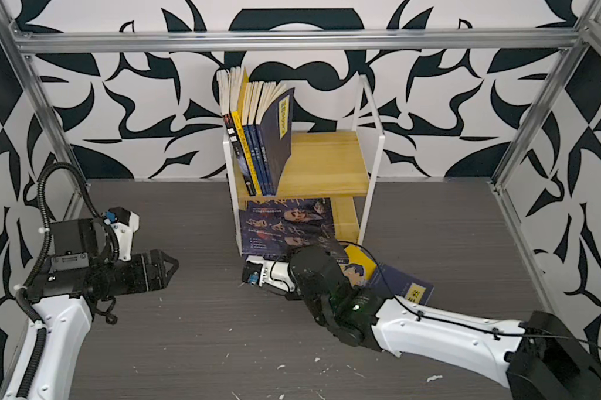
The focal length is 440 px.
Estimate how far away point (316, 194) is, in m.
0.93
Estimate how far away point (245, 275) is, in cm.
74.3
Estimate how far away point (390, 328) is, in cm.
58.5
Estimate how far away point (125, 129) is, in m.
1.15
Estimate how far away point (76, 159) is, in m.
1.22
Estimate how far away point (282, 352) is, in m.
0.93
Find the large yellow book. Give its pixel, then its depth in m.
(238, 115), 0.785 m
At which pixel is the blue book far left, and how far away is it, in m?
(259, 106), 0.820 m
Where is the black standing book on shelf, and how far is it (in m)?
(227, 99), 0.792 m
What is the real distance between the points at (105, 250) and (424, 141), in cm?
87.7
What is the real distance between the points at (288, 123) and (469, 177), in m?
0.65
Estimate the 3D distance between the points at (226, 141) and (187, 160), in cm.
45.4
